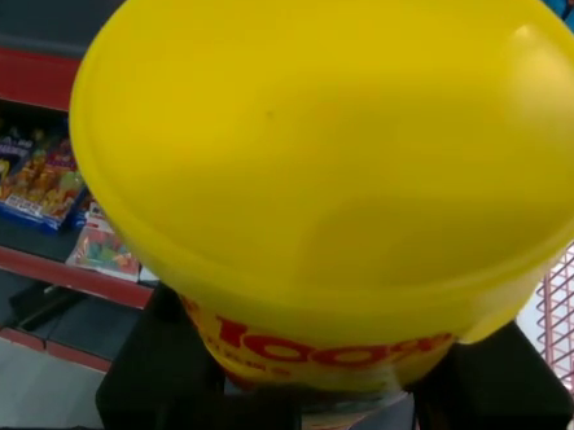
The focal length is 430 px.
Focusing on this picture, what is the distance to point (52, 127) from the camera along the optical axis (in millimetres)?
828

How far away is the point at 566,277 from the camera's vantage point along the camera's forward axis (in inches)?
18.23

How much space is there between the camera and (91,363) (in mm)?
1051

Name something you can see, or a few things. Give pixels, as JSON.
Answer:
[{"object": "yellow-lidded can", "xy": [341, 172]}]

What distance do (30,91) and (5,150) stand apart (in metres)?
0.602

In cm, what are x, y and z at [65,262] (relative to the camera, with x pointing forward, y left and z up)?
(68.6, 36.6, -7.8)

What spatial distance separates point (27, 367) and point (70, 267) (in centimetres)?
60.2

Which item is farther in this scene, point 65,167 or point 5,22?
point 65,167

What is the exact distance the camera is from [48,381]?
1.067m

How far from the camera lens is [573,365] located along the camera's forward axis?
1.316 feet

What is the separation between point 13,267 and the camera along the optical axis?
28.63 inches

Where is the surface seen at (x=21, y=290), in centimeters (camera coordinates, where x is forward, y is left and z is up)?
(109.4, 70.1, -20.0)

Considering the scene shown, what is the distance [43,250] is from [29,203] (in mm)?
90

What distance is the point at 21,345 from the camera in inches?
43.63

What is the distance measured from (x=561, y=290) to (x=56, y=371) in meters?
1.128

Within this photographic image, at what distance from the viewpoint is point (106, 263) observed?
0.672 m
